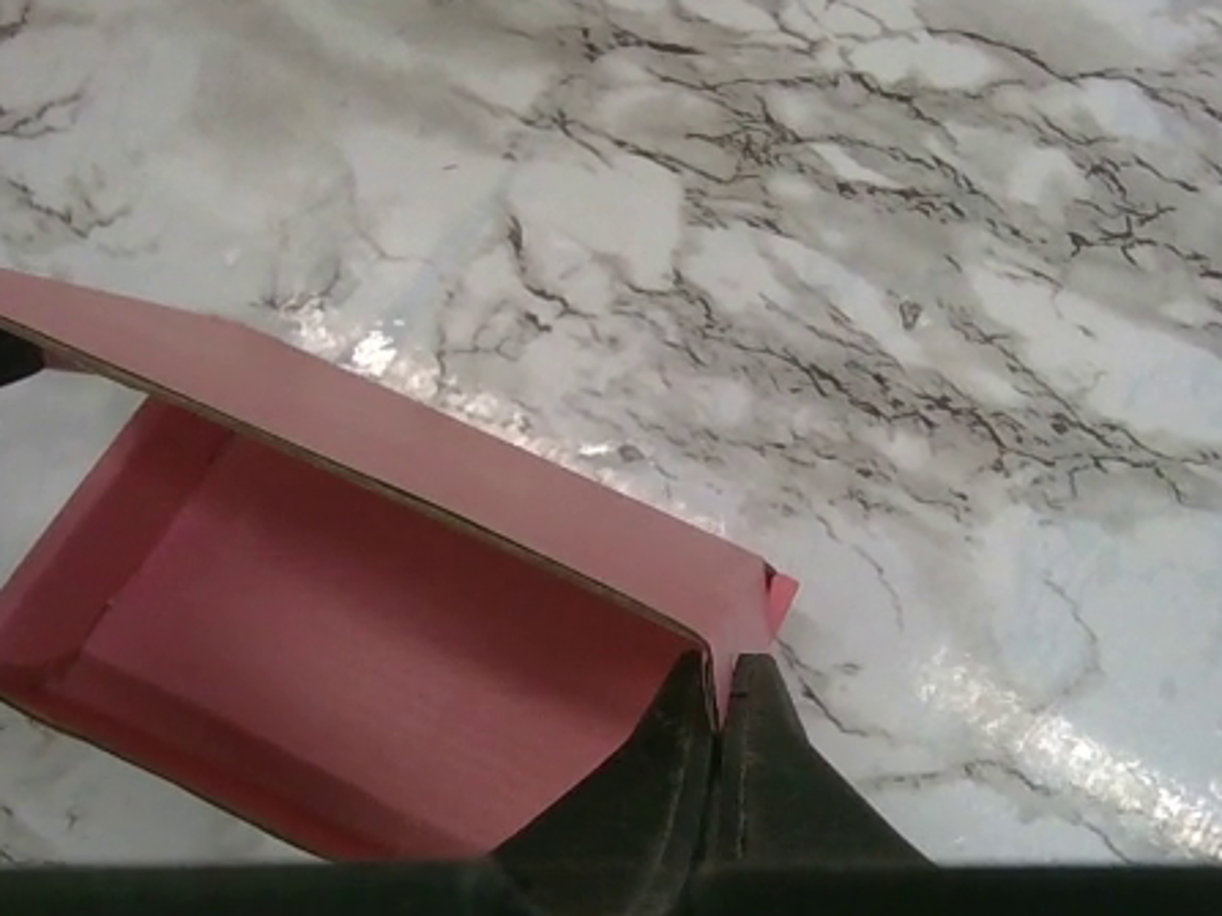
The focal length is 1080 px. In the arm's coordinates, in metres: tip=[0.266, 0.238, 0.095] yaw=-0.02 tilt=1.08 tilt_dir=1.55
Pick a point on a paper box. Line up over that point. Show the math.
Paper box: pixel (313, 600)
Going straight down, the gripper lands at: (743, 710)
Gap right in the image ≈ -0.089 m
Gap up in the image ≈ 0.023 m
Image right, in the arm's axes = (cos(yaw), sin(yaw)) = (cos(-0.02), sin(-0.02)) = (1.000, -0.020)
Image up, in the arm's axes = (-sin(yaw), cos(yaw)) = (0.020, 1.000)
Move = gap right × image right + gap up × image up = -0.089 × (1.000, -0.020) + 0.023 × (0.020, 1.000) = (-0.089, 0.025) m
Target = tip + move = (0.266, 0.238) + (-0.089, 0.025) = (0.177, 0.263) m
Distance to move = √((-0.089)² + 0.025²) = 0.092 m
Lined up already (within 0.02 m)? 0.092 ≥ 0.02, so no
